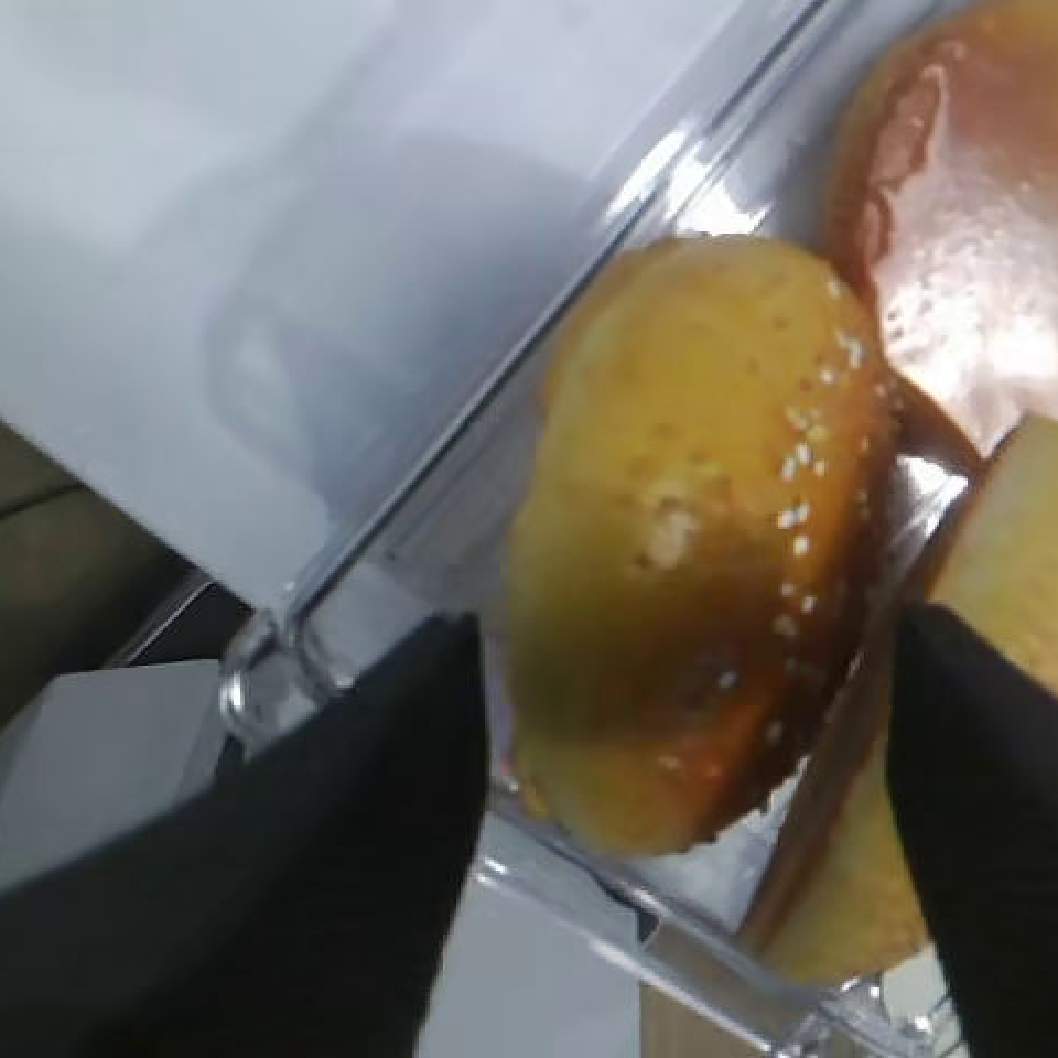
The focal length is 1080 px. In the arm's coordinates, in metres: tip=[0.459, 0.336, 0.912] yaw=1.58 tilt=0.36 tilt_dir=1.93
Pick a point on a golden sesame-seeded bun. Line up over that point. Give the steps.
Golden sesame-seeded bun: at (702, 530)
Where the gripper would land: (684, 722)
Offset right in the picture ≈ 0.002 m
Offset up in the picture ≈ 0.023 m
Picture right, in the arm's axes = (cos(yaw), sin(yaw)) = (cos(1.58), sin(1.58)) = (-0.009, 1.000)
Picture up, in the arm's axes = (-sin(yaw), cos(yaw)) = (-1.000, -0.009)
Move = offset right * picture right + offset up * picture up = 0.002 * (-0.009, 1.000) + 0.023 * (-1.000, -0.009) = (-0.023, 0.002) m
New position = tip + move = (0.459, 0.336) + (-0.023, 0.002) = (0.436, 0.338) m
Distance to move = sqrt((-0.023)^2 + 0.002^2) = 0.023 m
Lined up already (within 0.02 m)? 0.023 >= 0.02, so no
